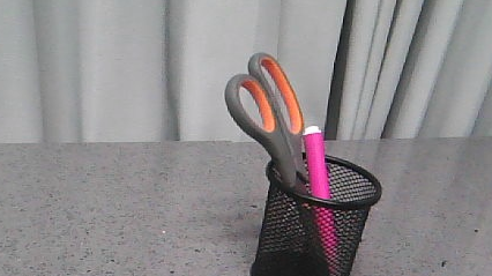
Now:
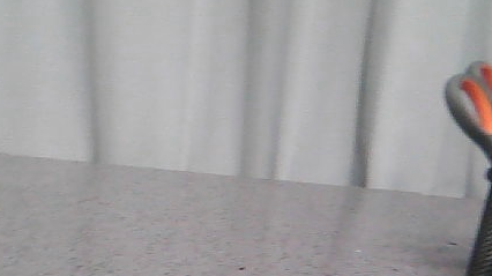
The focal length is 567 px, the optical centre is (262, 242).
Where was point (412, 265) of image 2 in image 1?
[214, 240]
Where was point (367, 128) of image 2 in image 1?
[172, 80]
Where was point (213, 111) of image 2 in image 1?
out of view
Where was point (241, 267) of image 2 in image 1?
out of view
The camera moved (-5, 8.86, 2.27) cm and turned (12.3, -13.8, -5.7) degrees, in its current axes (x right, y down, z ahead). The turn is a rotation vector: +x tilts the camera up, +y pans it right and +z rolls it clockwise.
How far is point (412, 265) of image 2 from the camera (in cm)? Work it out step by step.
In image 1: (214, 240)
Lens distortion: small
Corrected for the turn = (214, 240) rotated by (-12.3, 13.8, 5.7) degrees = (346, 366)
Disparity in y = 366 − 265 = 101 px
Pixels from centre = 366 − 242 = 124 px
Depth = (focal length × move down − pixels from centre × move ahead) ÷ disparity = (567 × 8.86 − 124 × 2.27) ÷ 101 = (5023.62 − 281.48) ÷ 101 = 4742.14 ÷ 101 = 47.0 cm
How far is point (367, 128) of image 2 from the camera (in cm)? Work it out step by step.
In image 1: (172, 80)
Lens distortion: small
Corrected for the turn = (172, 80) rotated by (-12.3, 13.8, 5.7) degrees = (320, 206)
Disparity in y = 206 − 128 = 78 px
Pixels from centre = 206 − 242 = -36 px
Depth = (focal length × move down − pixels from centre × move ahead) ÷ disparity = (567 × 8.86 − (-36) × 2.27) ÷ 78 = (5023.62 − (-81.72)) ÷ 78 = 5105.34 ÷ 78 = 65.5 cm
